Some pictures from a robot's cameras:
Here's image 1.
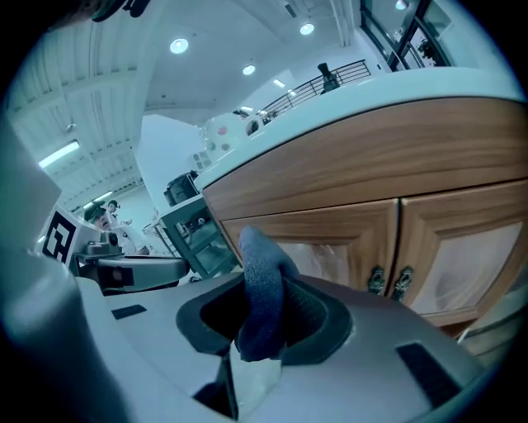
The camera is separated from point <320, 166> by 102 millimetres.
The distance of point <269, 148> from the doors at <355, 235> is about 126 millimetres.
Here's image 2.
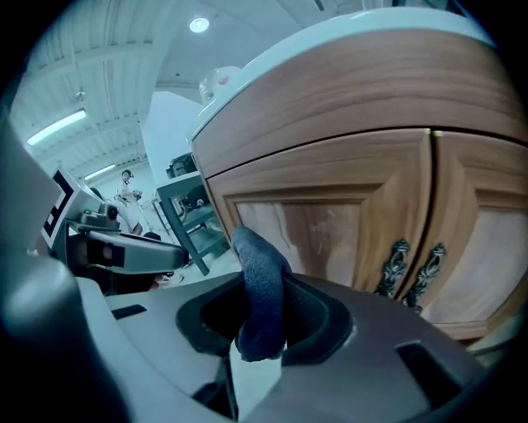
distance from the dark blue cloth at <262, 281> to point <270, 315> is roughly 34 millimetres
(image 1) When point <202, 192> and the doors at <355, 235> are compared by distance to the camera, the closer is the doors at <355, 235>.
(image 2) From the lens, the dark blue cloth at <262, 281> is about 81 millimetres away.
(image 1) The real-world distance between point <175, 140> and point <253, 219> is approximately 4084 millimetres.
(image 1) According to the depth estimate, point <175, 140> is 2769 millimetres from the camera.
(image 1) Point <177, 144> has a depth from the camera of 2823 millimetres.
